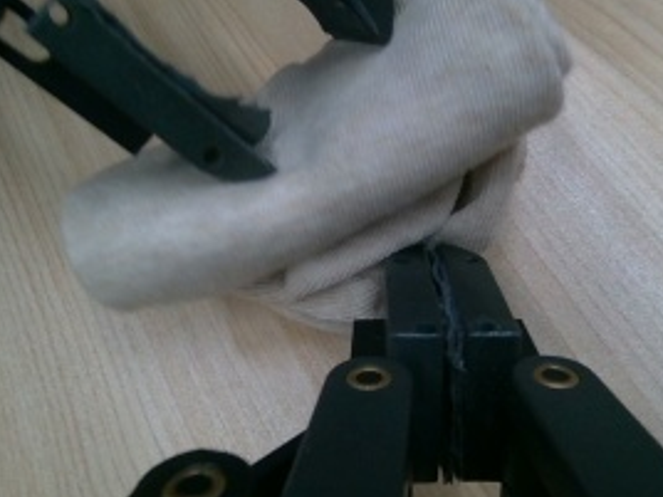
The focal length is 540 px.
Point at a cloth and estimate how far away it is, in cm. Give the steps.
Location: (406, 114)
Endpoints: (169, 300), (550, 15)
Span in the image = √((550 - 169)² + (300 - 15)²) = 476 px
Real span ≈ 7.4 cm
Depth = focal length × real span / span in the image = 540 × 7.4 / 476 = 8.4 cm
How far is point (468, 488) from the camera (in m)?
0.100
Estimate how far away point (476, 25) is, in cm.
8.0
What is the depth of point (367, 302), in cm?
9.0
